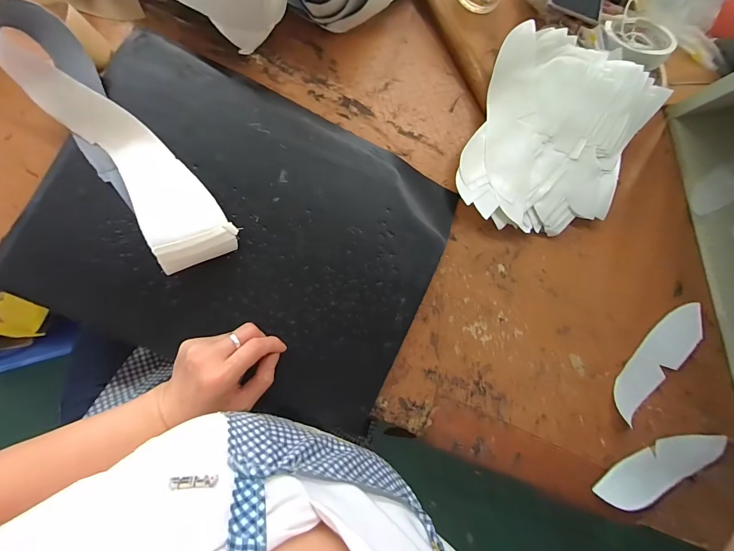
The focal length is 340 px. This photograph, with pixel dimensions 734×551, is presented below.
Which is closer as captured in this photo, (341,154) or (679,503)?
(341,154)

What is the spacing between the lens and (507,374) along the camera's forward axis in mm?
439

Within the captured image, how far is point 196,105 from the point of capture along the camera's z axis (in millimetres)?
369

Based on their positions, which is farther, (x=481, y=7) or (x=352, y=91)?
(x=481, y=7)

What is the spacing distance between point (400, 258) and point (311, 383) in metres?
0.175

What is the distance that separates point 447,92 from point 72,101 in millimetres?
418

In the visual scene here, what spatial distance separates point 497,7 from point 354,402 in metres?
0.558

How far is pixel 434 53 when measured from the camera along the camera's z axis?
44.9 centimetres

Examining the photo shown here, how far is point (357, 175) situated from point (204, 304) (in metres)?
0.223

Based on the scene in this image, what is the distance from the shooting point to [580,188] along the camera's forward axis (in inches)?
17.67

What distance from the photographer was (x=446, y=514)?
1108mm

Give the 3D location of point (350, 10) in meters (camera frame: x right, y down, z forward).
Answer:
(-0.018, -0.289, 0.368)

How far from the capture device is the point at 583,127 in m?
0.448

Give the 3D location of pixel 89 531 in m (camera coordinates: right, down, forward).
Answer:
(-0.144, 0.133, 0.179)

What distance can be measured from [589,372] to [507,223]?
23.1 cm

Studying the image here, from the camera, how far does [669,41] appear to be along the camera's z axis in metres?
0.451

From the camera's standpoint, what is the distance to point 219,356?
1.043ft

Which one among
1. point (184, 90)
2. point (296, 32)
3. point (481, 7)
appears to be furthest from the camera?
point (481, 7)

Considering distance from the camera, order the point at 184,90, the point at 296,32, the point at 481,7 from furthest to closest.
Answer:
the point at 481,7 → the point at 296,32 → the point at 184,90

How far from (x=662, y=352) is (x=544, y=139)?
0.333 meters

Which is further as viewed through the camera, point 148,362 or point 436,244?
point 148,362

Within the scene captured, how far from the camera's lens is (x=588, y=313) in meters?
0.459

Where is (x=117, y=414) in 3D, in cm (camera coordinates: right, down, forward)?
(-23.3, 12.9, 32.0)
